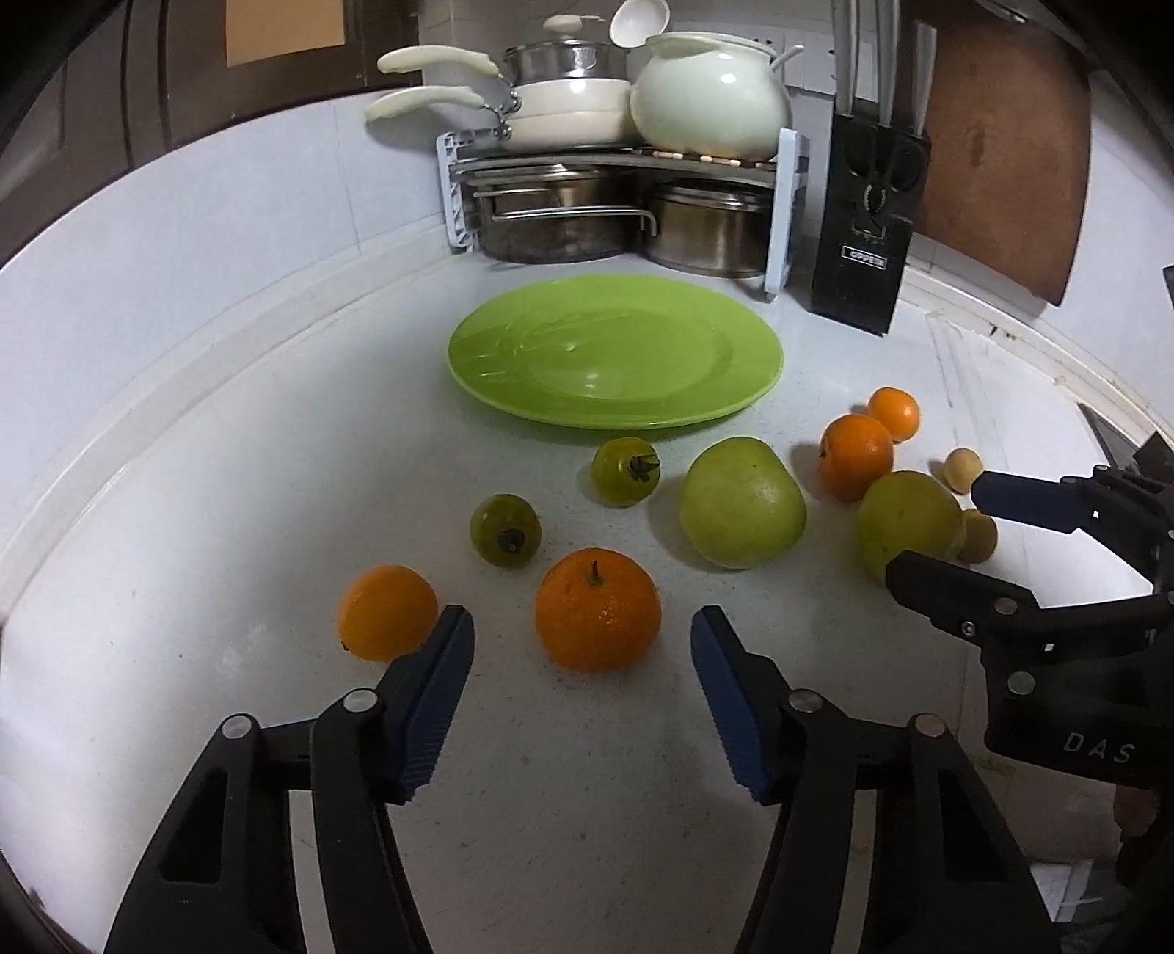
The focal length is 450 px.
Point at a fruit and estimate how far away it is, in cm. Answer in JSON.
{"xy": [743, 511], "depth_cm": 14.6}
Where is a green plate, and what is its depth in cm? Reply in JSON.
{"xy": [609, 352], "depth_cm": 28.9}
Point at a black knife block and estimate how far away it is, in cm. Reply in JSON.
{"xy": [878, 166], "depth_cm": 22.6}
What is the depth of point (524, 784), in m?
0.120
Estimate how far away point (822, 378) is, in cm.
27.6
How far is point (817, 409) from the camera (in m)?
0.249
